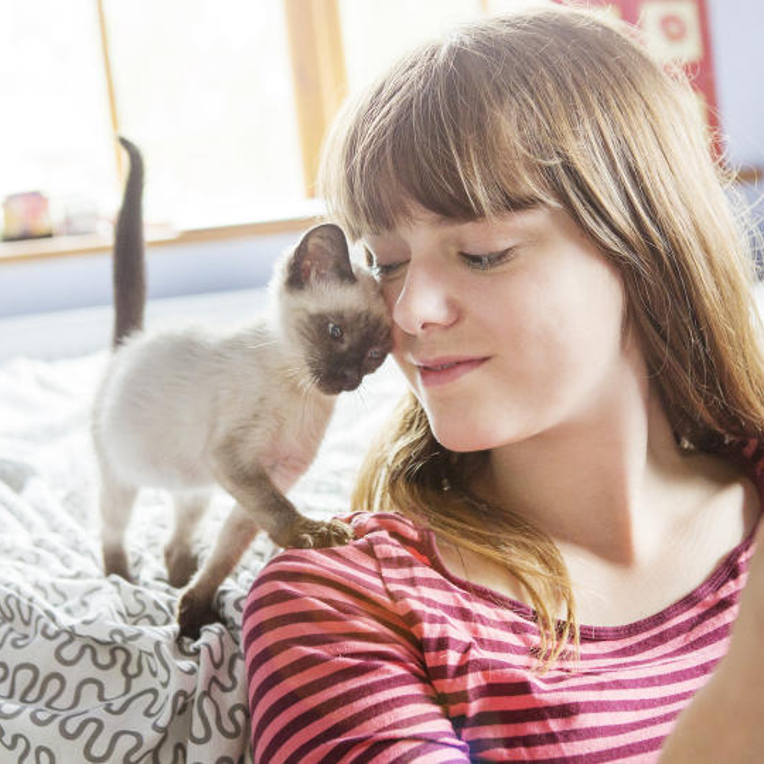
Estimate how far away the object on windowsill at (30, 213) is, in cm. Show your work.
Edge pixels: (2, 216), (51, 216)
Physical size ≈ 14.1 cm
Apparent size = 51 − 2 = 49 px
Focal length ≈ 1040 px
Distance from the camera = focal length × physical size / apparent size = 1040 × 14.1 / 49 = 299.3 cm
